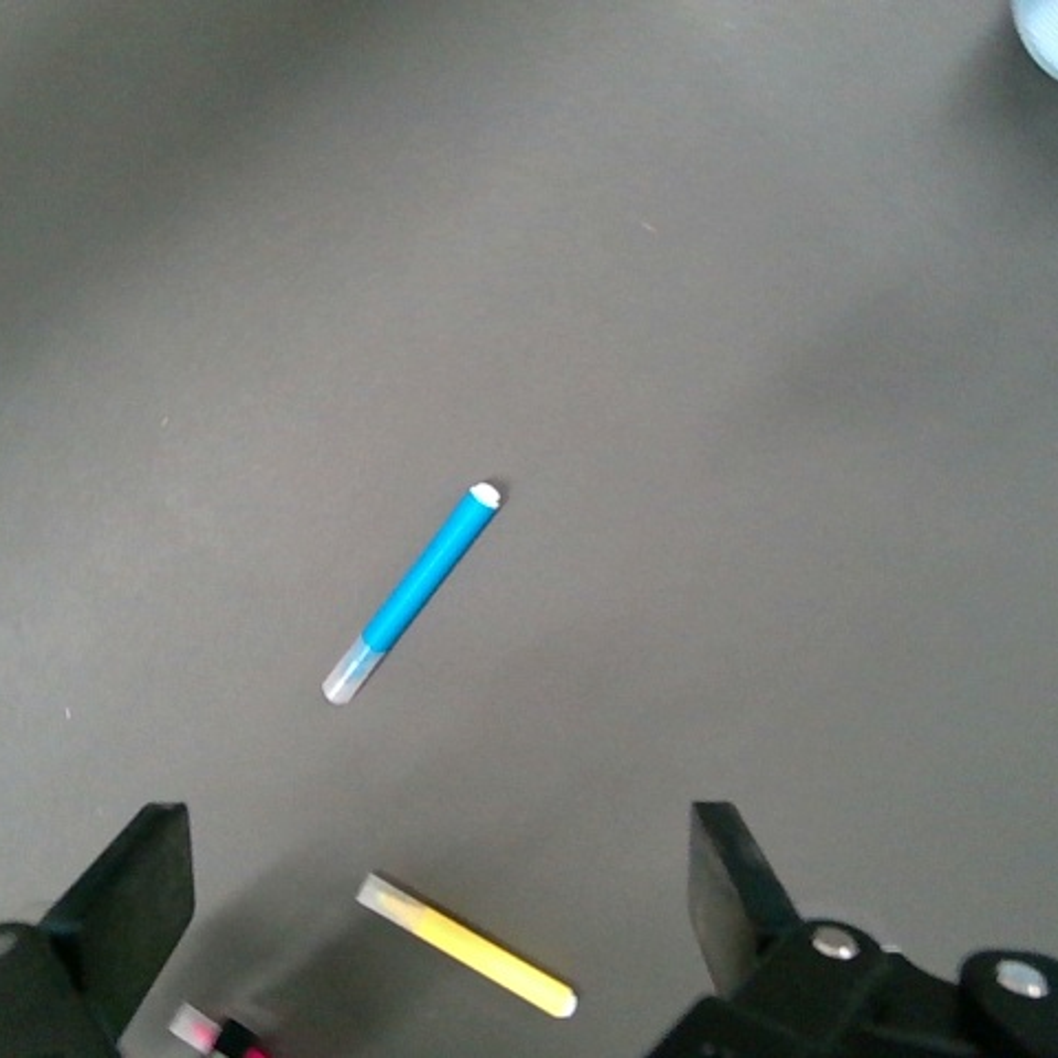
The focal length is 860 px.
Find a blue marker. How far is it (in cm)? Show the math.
Pixel: (413, 591)
Endpoints: (331, 703), (492, 486)
Span in pixels = sqrt((492 - 331)^2 + (703 - 486)^2) = 270 px
Actual span ≈ 13.8 cm
Distance = focal length * actual span / span in pixels = 860 * 13.8 / 270 = 44.0 cm
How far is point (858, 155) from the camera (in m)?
0.363
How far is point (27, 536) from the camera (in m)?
0.420
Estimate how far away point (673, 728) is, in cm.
42.7
